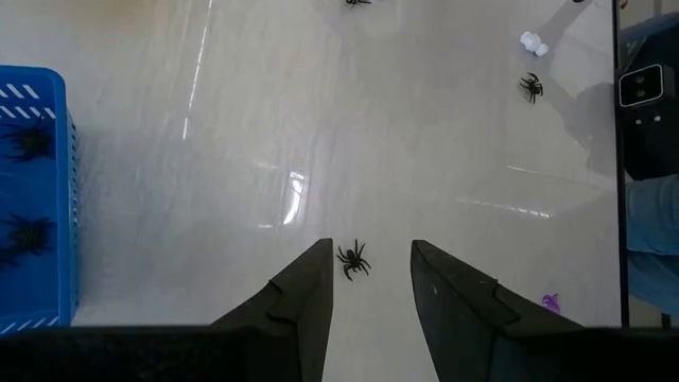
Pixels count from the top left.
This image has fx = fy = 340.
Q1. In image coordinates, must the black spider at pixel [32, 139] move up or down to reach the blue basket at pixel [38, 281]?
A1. down

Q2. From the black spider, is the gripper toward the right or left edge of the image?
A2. right

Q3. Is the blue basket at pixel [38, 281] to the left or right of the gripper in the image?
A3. left

